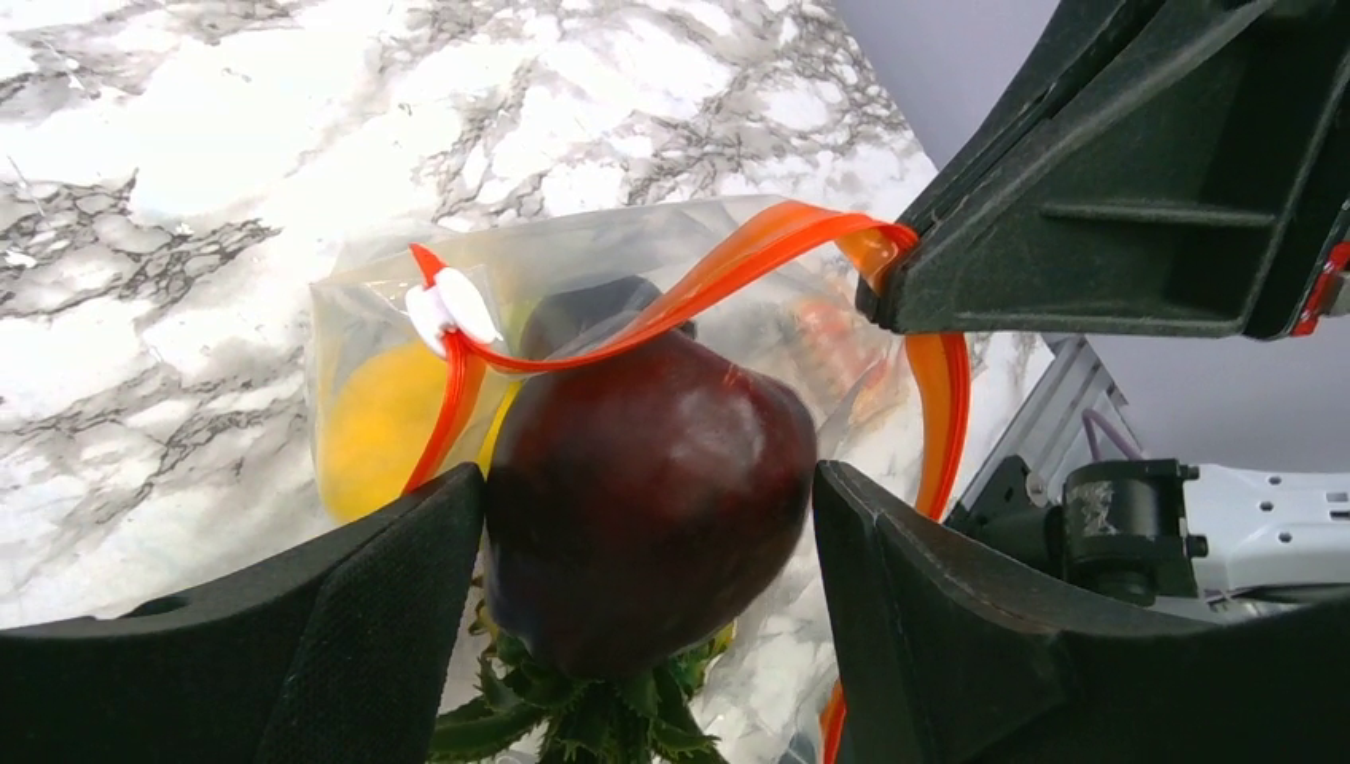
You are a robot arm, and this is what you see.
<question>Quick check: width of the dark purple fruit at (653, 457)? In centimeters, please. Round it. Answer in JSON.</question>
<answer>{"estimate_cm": 6}</answer>
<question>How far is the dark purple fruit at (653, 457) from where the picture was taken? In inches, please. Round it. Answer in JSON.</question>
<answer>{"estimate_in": 5}</answer>
